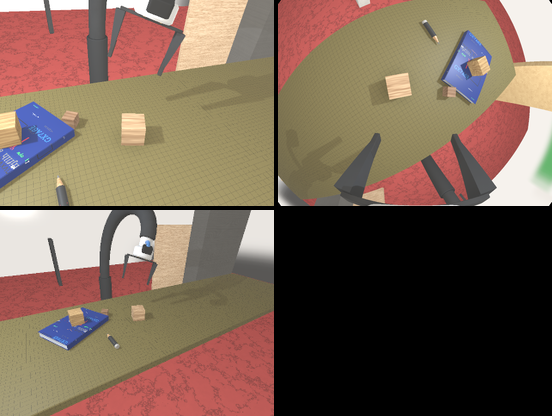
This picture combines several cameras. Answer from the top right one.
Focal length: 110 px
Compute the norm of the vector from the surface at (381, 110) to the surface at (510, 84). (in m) 1.69
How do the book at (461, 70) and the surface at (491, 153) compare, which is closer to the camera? book at (461, 70)
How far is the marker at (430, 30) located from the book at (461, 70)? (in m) 0.15
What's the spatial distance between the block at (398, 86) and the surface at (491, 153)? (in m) 2.90
